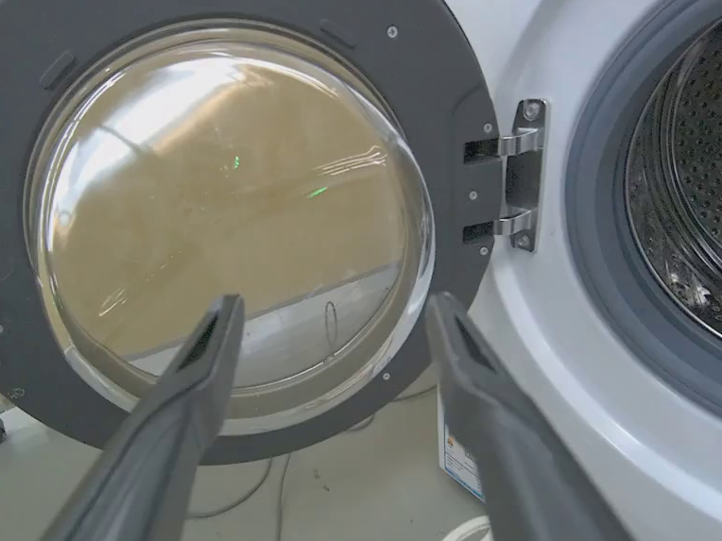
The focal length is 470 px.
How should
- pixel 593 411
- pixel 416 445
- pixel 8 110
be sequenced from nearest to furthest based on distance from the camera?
pixel 8 110, pixel 593 411, pixel 416 445

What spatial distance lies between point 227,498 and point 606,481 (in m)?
0.55

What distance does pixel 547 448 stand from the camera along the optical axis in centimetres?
7.3

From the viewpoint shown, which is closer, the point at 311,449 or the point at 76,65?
the point at 76,65

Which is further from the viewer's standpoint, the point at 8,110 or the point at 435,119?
the point at 435,119

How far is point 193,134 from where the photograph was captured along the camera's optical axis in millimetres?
319

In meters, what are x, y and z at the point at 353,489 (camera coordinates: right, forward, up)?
(-0.012, 0.732, -0.353)

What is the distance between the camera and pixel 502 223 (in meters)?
0.45

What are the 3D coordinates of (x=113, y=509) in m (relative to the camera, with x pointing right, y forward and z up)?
(-0.035, 0.061, -0.034)

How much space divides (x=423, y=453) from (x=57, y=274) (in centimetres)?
65.4

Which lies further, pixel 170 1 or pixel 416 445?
pixel 416 445

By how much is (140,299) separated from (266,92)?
17.7cm

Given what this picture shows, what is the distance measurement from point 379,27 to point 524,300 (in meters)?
0.31

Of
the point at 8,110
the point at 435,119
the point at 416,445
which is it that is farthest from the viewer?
the point at 416,445

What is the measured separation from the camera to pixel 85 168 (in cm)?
31.1

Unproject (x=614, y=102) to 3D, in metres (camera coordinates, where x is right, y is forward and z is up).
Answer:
(0.198, 0.376, 0.132)

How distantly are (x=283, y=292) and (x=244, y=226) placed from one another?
6.2cm

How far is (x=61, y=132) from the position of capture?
306 millimetres

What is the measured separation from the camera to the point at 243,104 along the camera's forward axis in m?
0.32

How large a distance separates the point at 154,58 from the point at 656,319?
18.13 inches

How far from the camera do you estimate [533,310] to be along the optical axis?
0.50 meters

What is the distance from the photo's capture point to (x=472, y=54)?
37.4cm

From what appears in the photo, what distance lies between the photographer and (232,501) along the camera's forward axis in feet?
2.35
